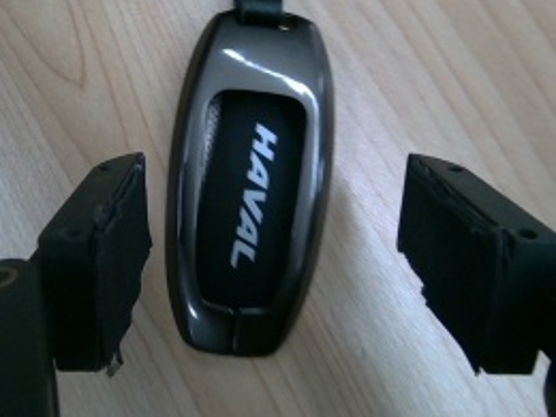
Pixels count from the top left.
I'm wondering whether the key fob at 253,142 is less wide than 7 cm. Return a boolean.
true
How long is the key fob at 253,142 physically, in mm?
I'd say 82 mm.
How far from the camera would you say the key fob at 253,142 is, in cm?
It's roughly 12.1 cm from the lens.
